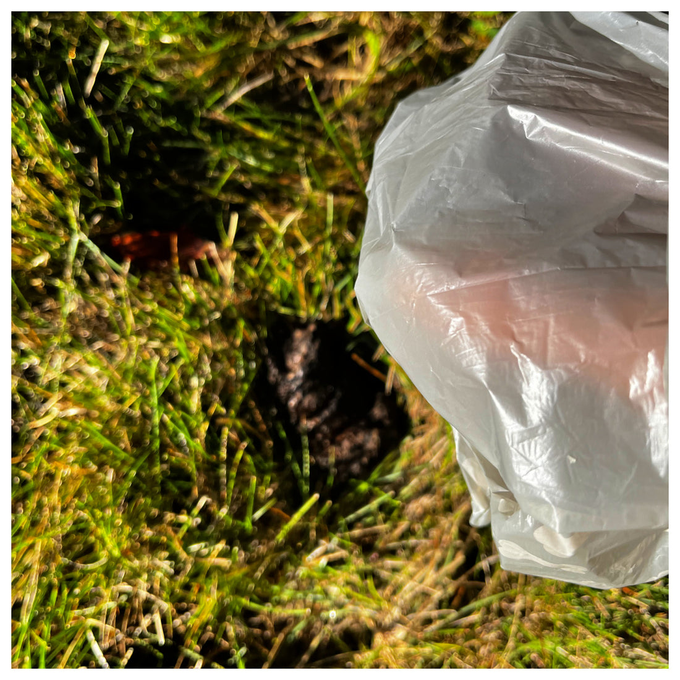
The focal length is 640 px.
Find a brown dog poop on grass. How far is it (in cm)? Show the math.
Position in the image: (331, 395)
Edges: (279, 314), (374, 462)
Span in pixels = √((374 - 279)² + (462 - 314)²) = 176 px
Physical span ≈ 9.6 cm
Distance = focal length × physical span / span in pixels = 640 × 9.6 / 176 = 34.9 cm
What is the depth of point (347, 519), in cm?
35.4
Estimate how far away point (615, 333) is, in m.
0.232
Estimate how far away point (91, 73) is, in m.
0.342
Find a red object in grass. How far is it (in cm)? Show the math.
Position in the image: (161, 247)
Edges: (111, 246), (209, 248)
Span in pixels = √((209 - 111)² + (248 - 246)²) = 98 px
Physical span ≈ 5.4 cm
Distance = focal length × physical span / span in pixels = 640 × 5.4 / 98 = 35.3 cm
